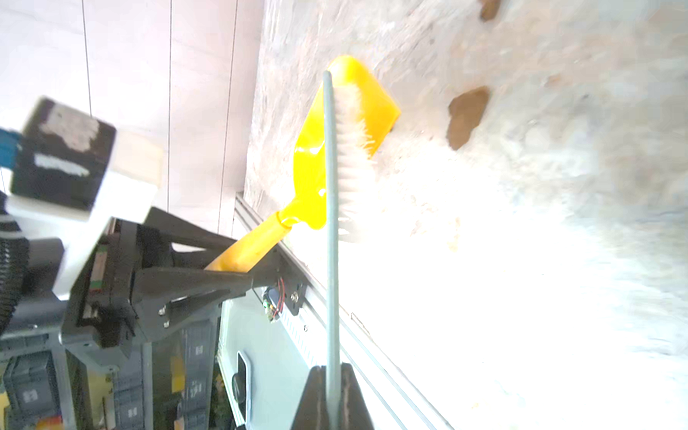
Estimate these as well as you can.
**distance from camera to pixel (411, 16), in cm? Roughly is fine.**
27 cm.

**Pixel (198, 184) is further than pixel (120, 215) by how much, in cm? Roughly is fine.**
52 cm.

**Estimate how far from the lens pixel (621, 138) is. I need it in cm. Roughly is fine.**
16 cm.

